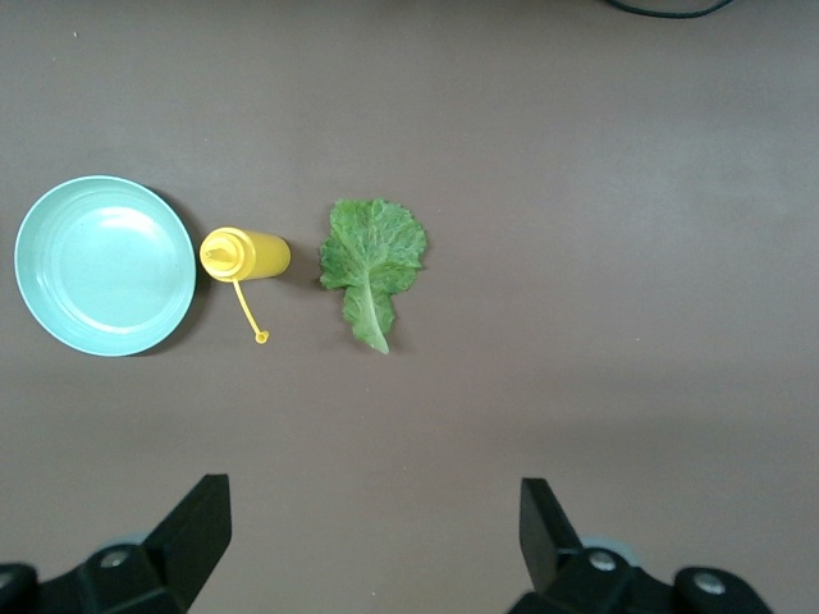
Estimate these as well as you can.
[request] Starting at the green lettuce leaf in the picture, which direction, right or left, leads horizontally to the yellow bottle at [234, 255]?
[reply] left
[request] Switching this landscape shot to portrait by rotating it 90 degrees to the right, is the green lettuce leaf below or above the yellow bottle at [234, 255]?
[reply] below
